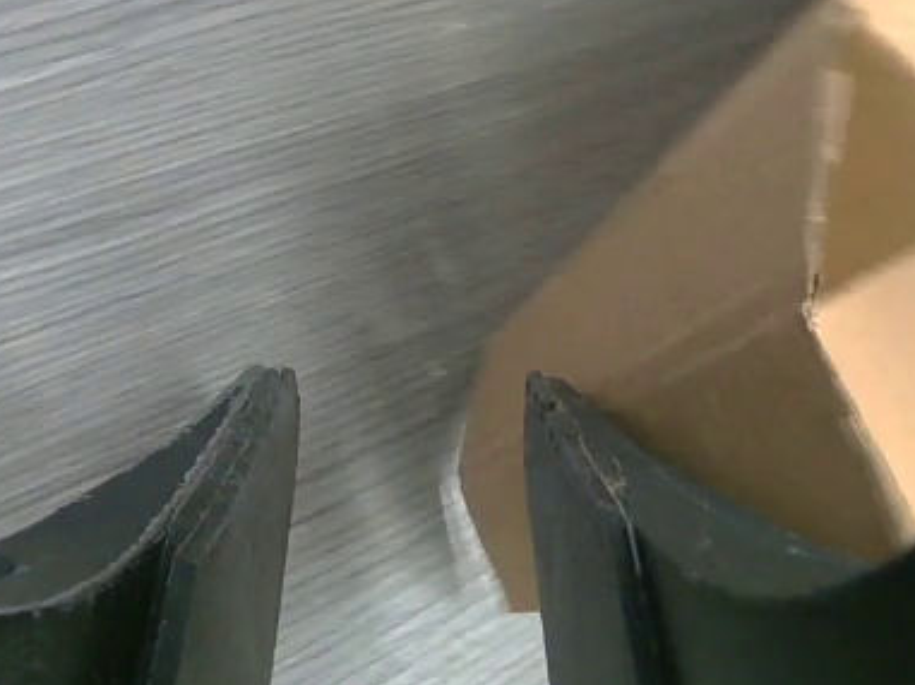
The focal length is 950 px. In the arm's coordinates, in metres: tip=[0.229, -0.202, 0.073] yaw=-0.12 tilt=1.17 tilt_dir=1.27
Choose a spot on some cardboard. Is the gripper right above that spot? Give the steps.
Cardboard: pixel (776, 332)
Going straight down, the gripper lands at: (306, 429)
Error right in the picture ≈ 0.019 m
Error up in the picture ≈ 0.000 m
Picture right, in the arm's axes = (cos(yaw), sin(yaw)) = (cos(-0.12), sin(-0.12)) = (0.993, -0.120)
Picture up, in the arm's axes = (-sin(yaw), cos(yaw)) = (0.120, 0.993)
Move = error right × picture right + error up × picture up = 0.019 × (0.993, -0.120) + 0.000 × (0.120, 0.993) = (0.019, -0.002) m
Goal = tip + move = (0.229, -0.202) + (0.019, -0.002) = (0.248, -0.204) m
Distance to move = √(0.019² + (-0.002)²) = 0.019 m
Lined up (within 0.02 m)? 0.019 < 0.02, so yes
